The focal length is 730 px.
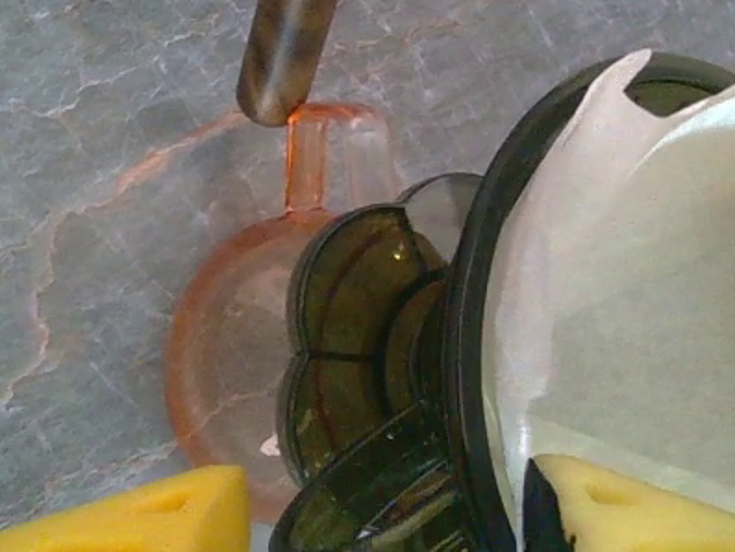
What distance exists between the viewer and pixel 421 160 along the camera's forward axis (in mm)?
293

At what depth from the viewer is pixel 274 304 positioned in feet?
0.824

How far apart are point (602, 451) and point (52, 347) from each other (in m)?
0.172

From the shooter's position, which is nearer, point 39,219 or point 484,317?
point 484,317

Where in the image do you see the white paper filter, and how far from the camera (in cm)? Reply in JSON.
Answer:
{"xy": [661, 319], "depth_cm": 11.4}

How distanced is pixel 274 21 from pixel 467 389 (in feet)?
0.448

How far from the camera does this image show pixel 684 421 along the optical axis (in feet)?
0.378

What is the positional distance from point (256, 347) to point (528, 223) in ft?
0.545

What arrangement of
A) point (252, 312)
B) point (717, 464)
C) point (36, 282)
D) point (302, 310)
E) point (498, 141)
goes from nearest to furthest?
point (717, 464) → point (302, 310) → point (36, 282) → point (252, 312) → point (498, 141)

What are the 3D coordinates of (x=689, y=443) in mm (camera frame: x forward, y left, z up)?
(116, -51, -26)

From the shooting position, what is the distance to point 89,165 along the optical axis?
23.0cm

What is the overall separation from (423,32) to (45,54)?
0.491 feet

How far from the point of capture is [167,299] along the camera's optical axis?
239 millimetres

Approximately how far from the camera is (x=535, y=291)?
95mm

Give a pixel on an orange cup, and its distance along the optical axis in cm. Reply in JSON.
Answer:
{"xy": [226, 356], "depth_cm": 24.2}

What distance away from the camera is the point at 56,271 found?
223 mm

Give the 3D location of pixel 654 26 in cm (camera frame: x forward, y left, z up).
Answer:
(37.6, -15.3, 13.3)

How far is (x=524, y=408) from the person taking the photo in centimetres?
9.6

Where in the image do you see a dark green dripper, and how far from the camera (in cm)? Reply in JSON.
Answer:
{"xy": [365, 338], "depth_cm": 16.9}

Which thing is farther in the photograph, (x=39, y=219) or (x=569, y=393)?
(x=39, y=219)
